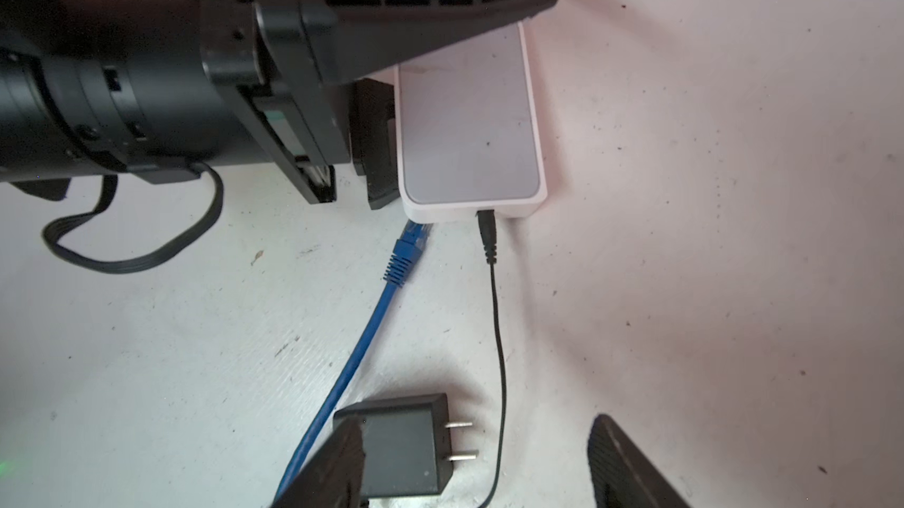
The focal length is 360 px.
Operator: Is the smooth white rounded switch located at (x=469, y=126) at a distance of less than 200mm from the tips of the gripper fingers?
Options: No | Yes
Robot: Yes
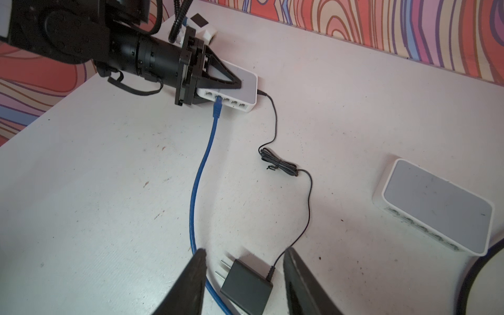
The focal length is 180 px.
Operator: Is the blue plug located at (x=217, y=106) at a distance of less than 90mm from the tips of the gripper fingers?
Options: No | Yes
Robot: No
